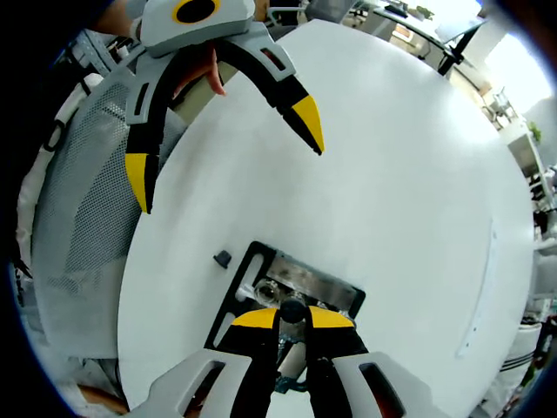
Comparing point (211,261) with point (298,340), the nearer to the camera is point (298,340).
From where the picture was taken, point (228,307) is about 17.8 centimetres away.
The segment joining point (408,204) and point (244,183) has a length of 21.2 centimetres.
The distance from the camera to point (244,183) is 20.6 centimetres.
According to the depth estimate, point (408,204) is 20.6 centimetres from the camera.
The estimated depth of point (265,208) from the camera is 20.1 centimetres.
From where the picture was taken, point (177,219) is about 19.7 centimetres away.
